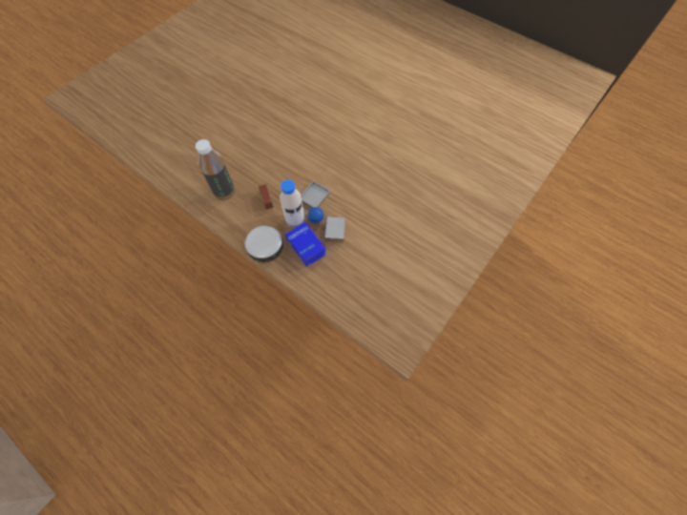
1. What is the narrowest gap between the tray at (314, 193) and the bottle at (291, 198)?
1 in.
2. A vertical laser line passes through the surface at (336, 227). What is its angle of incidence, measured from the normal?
0 degrees.
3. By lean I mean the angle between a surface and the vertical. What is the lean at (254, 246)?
89 degrees.
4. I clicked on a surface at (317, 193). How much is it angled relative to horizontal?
1 degree.
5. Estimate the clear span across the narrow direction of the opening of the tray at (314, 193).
2 in.
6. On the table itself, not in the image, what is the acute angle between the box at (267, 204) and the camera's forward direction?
19 degrees.
